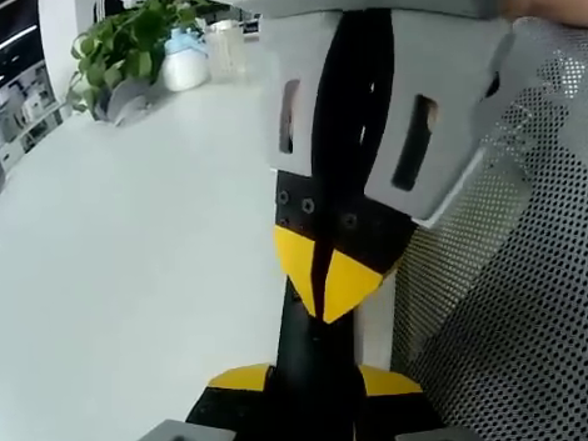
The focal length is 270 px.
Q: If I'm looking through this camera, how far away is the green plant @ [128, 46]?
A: 38.8 cm or so.
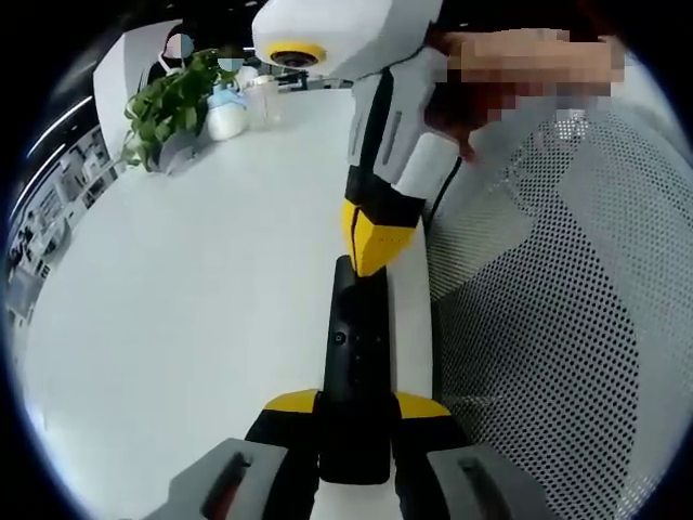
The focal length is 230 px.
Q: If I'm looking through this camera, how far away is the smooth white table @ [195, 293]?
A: 16.7 cm or so.
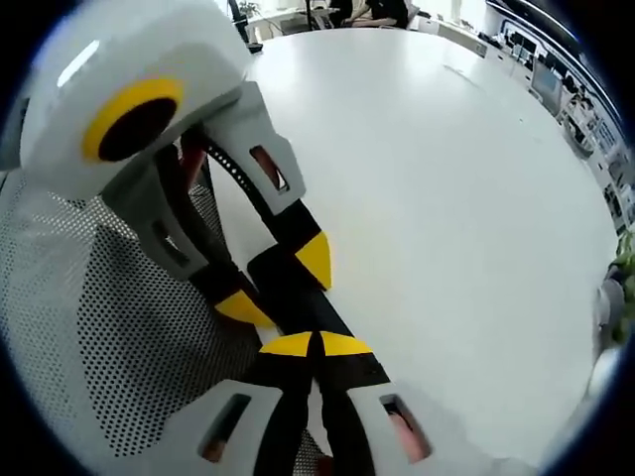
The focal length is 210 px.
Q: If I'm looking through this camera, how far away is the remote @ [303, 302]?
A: 13.2 cm or so.
